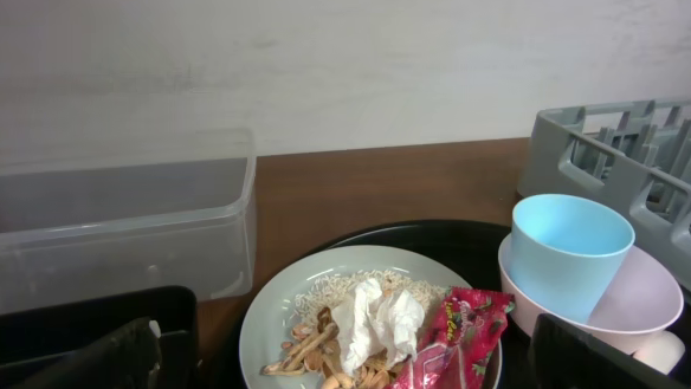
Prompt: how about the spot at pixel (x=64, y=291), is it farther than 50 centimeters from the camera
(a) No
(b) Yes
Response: (a) No

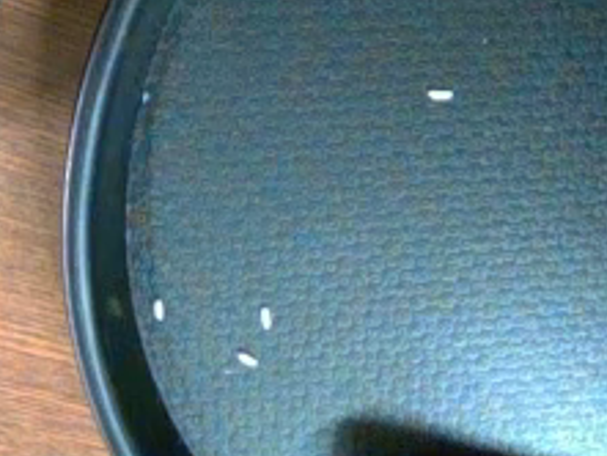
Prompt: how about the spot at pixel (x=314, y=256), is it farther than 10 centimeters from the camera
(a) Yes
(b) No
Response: (a) Yes

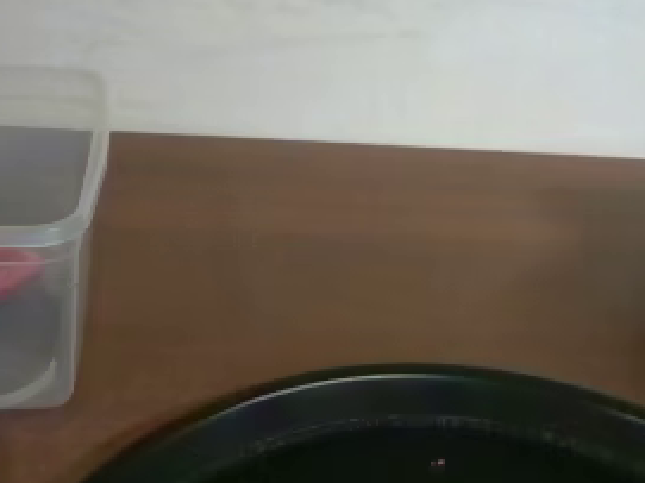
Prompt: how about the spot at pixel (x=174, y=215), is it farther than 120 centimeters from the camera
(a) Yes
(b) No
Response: (b) No

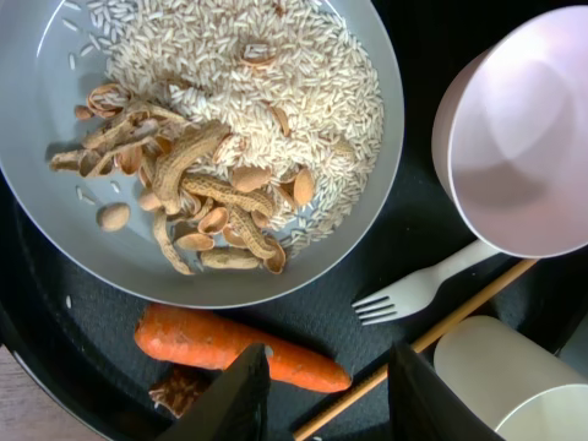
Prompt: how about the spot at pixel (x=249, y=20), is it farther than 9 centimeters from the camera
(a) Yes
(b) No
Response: (a) Yes

